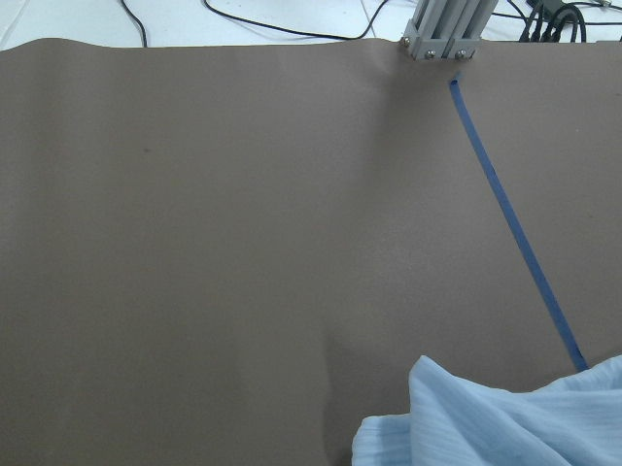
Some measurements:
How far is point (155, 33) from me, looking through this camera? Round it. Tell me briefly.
Somewhere near 0.56 meters.
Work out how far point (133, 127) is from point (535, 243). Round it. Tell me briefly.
Just about 0.33 meters.
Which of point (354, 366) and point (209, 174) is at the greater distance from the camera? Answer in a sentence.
Point (209, 174) sits farther back.
